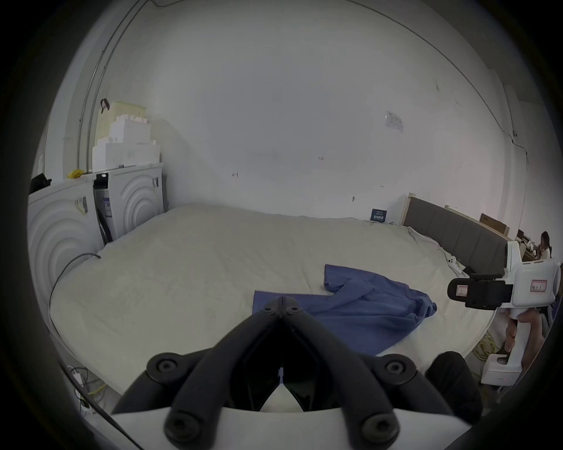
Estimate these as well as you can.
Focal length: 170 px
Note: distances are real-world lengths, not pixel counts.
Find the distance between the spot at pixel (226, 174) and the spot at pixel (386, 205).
1444 millimetres
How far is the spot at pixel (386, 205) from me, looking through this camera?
1370 millimetres
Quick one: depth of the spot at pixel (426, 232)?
1010 millimetres
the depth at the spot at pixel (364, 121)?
1109 millimetres
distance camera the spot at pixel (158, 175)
1005 millimetres
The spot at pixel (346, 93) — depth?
1022 millimetres
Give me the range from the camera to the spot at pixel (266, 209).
1327 millimetres
